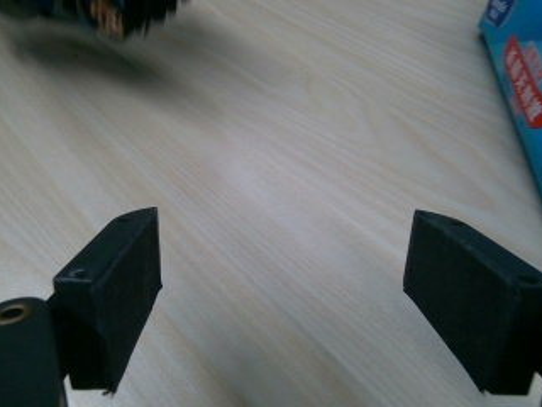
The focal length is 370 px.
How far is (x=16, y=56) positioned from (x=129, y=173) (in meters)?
0.132

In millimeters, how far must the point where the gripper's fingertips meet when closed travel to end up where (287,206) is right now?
51

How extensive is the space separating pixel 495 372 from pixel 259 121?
152 millimetres

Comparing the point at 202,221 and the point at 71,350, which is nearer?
the point at 71,350

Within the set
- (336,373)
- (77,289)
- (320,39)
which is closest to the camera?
(77,289)

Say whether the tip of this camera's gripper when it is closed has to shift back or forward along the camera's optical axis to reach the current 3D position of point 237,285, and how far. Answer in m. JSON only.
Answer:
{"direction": "forward", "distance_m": 0.028}

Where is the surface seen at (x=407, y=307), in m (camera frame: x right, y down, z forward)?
(0.050, 0.038, 0.139)

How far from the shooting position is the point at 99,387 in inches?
2.58

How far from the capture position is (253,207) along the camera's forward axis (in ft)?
0.532

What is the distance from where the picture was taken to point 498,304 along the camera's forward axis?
6.9cm

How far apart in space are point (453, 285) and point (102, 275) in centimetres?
7.2

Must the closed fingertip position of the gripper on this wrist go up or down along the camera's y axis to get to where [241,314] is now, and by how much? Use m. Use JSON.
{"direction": "down", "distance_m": 0.034}

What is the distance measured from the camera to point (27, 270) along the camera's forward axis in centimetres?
14.0

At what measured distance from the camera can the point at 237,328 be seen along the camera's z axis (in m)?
0.132

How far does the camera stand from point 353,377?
0.124 m

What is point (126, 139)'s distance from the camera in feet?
0.600

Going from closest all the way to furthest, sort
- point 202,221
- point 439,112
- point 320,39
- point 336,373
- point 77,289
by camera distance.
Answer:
point 77,289 → point 336,373 → point 202,221 → point 439,112 → point 320,39

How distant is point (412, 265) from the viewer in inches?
3.83

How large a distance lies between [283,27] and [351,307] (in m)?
0.192

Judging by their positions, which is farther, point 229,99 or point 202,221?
point 229,99

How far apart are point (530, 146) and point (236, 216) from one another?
13.8cm

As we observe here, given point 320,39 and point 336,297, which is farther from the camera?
point 320,39

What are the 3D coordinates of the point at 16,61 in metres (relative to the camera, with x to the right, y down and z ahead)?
(-0.159, -0.088, 0.217)

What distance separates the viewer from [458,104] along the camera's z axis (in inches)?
8.17

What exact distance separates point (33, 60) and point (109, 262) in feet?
0.712

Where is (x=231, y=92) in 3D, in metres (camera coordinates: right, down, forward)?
(-0.023, -0.063, 0.207)

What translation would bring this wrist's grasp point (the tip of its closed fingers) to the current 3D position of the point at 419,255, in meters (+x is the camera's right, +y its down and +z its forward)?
(0.035, 0.006, -0.019)
